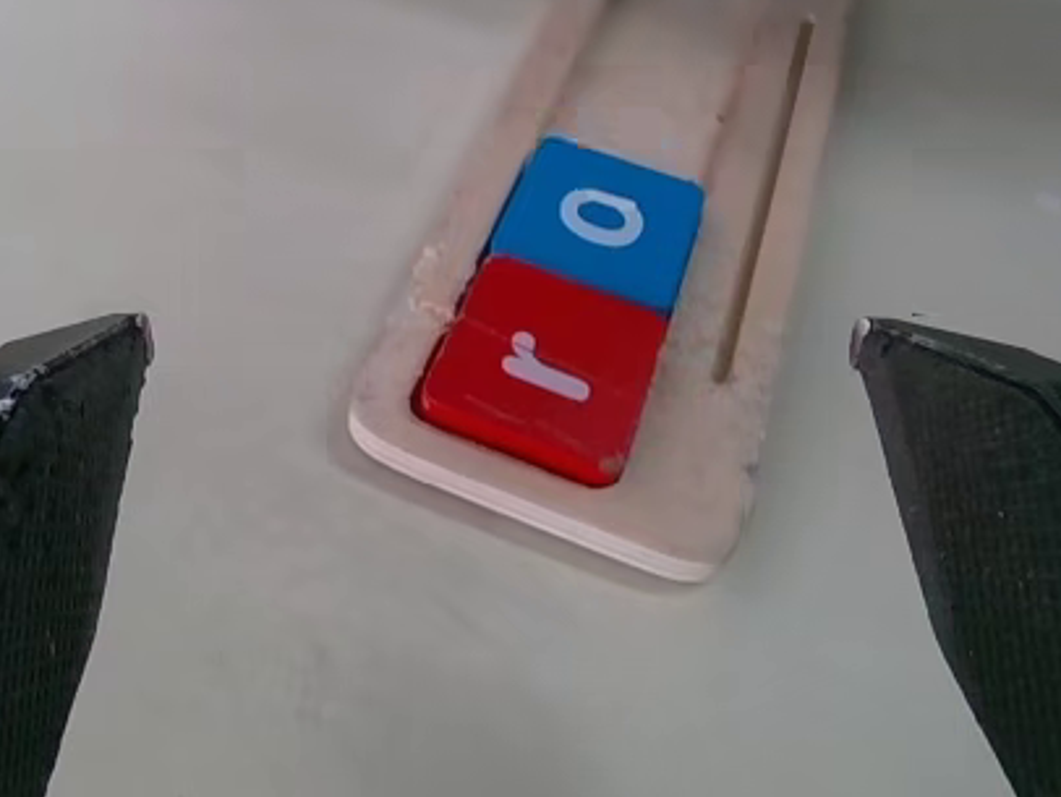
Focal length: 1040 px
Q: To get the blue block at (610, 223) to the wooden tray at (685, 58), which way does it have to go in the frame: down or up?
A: Up.
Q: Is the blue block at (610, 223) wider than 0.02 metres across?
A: Yep.
